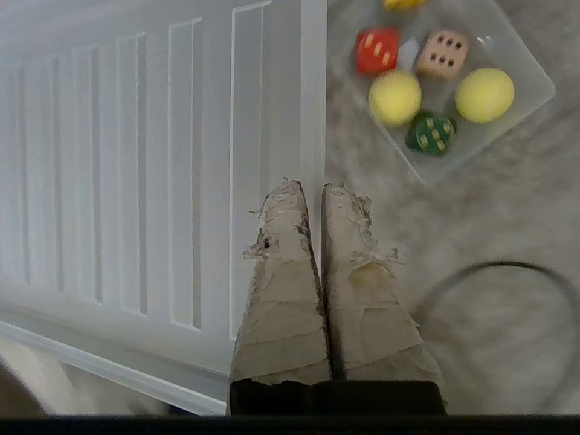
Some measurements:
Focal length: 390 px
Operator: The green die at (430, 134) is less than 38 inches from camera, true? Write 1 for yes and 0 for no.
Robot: 1
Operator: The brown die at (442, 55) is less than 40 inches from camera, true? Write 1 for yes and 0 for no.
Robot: 1
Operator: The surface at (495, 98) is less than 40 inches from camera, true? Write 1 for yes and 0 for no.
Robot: 1
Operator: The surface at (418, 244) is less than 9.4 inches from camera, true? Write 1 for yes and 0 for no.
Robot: 0
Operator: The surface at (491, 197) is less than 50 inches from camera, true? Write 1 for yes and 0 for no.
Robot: 1
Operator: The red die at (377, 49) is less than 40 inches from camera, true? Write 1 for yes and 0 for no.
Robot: 1
